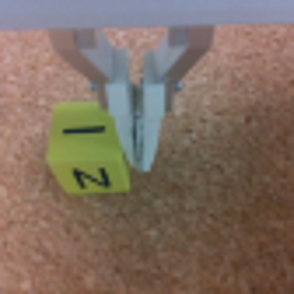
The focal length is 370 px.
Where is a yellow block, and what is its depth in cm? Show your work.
Location: (85, 155)
Edge pixels: (50, 148), (120, 148)
Apparent span = 120 - 50 = 70 px
Actual span ≈ 3.0 cm
Distance from the camera = focal length * actual span / apparent span = 370 * 3.0 / 70 = 15.9 cm
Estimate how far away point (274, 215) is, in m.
0.182
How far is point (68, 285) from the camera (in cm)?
17.0
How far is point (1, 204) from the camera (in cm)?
19.1
